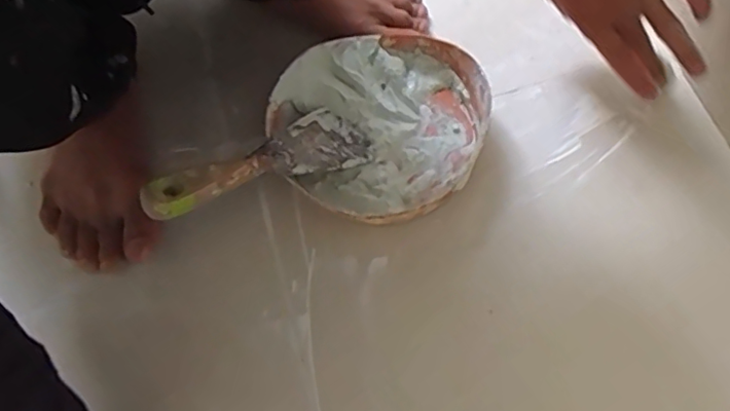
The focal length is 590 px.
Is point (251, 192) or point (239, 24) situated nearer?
point (251, 192)

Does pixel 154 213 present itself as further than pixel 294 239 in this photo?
No

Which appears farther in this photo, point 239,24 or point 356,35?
point 239,24

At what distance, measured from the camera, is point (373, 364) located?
17.78 inches

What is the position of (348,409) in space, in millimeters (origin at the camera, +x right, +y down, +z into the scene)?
(-13, 152, 442)

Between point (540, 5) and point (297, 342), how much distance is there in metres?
0.39

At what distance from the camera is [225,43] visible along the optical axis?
601 millimetres

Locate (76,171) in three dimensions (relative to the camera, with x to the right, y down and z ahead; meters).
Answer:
(-0.247, -0.029, 0.507)

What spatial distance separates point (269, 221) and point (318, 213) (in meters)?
0.04

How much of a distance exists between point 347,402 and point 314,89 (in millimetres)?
265

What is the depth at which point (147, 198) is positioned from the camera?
413 millimetres

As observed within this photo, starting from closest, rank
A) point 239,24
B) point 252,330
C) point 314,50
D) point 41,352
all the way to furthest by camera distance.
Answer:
point 41,352 → point 252,330 → point 314,50 → point 239,24

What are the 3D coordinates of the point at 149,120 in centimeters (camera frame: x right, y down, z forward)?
(-19.8, -7.8, 54.6)

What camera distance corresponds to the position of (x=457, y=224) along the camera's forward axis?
0.49 meters

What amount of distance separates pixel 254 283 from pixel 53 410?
0.542 ft

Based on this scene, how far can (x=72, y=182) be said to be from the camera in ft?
1.66

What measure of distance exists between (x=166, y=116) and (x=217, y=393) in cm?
25.9

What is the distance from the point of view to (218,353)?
46.4cm

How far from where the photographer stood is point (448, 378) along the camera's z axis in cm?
44.6

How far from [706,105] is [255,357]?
0.43 meters

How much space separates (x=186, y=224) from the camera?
500 mm

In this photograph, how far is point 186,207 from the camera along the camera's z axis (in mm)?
417

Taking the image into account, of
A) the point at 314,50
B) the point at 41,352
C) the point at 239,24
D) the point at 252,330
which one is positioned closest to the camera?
the point at 41,352
